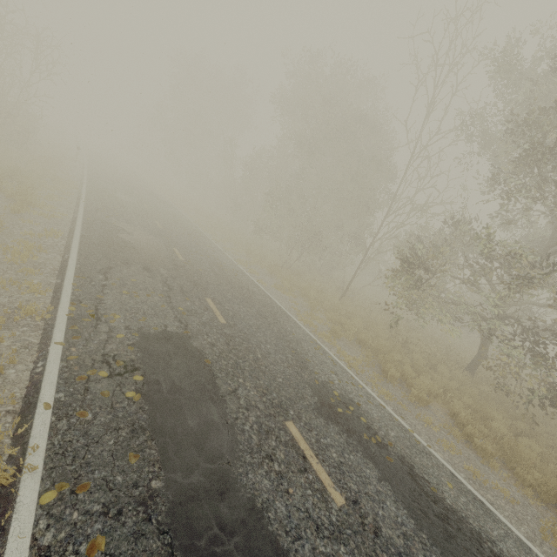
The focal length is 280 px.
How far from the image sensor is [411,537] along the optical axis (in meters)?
4.03

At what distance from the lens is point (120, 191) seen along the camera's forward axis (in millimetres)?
21000

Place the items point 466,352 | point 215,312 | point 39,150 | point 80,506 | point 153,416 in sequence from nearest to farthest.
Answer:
point 80,506 < point 153,416 < point 215,312 < point 466,352 < point 39,150

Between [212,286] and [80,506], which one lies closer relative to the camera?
[80,506]

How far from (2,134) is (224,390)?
26.1m

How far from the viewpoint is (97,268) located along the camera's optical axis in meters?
8.03

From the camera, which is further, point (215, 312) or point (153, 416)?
point (215, 312)

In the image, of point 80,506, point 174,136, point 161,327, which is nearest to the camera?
point 80,506

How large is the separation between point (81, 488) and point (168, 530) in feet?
3.47

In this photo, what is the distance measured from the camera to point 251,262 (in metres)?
17.7

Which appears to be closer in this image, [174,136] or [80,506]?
[80,506]

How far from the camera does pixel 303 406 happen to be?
5844 mm

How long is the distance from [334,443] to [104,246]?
9.46 meters

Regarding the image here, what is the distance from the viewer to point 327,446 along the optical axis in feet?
16.5

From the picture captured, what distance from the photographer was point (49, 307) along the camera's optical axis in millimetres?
5664

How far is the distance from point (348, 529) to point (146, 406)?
336 centimetres

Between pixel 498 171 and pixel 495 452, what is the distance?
8.92 meters

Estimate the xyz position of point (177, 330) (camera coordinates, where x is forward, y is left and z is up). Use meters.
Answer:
(6.61, 2.39, -1.23)

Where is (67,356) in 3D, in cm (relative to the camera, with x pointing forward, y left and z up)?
(469, 356, -131)

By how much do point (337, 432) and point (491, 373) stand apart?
43.5 ft

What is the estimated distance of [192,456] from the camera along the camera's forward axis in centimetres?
386

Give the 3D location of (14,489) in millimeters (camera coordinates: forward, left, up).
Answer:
(2867, 2719, -2173)

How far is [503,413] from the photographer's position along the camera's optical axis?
1009 centimetres
